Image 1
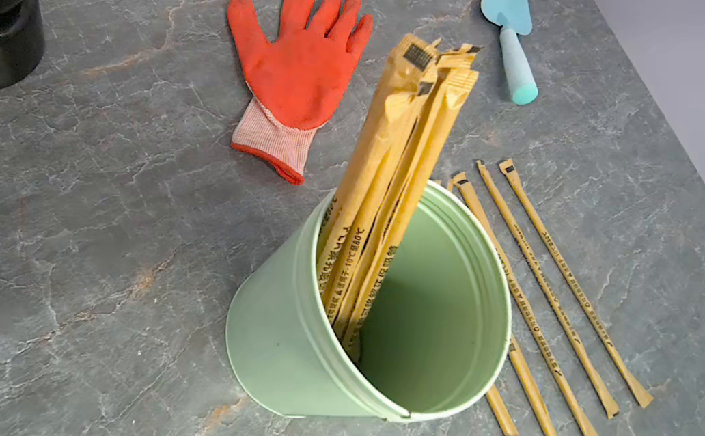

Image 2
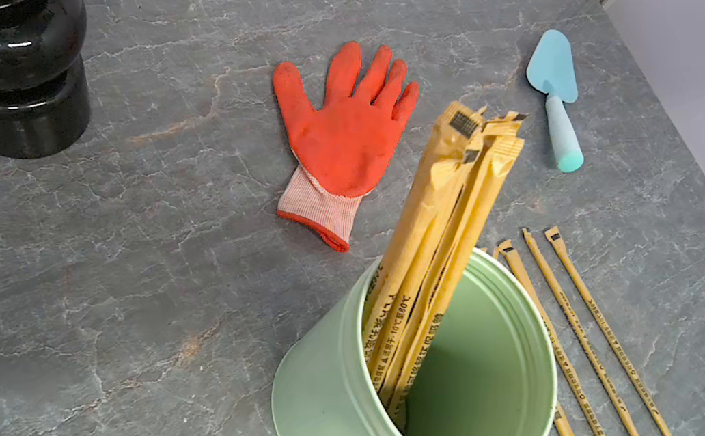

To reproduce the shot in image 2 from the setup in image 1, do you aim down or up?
up
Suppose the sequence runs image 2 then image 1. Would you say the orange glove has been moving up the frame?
yes
